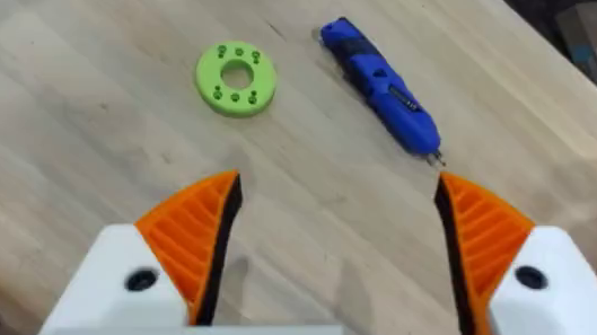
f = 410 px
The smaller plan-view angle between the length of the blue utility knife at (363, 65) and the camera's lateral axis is 51 degrees.
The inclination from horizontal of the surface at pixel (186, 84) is 0 degrees.
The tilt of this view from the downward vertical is 19 degrees.
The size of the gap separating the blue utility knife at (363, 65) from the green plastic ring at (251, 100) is 75 mm.
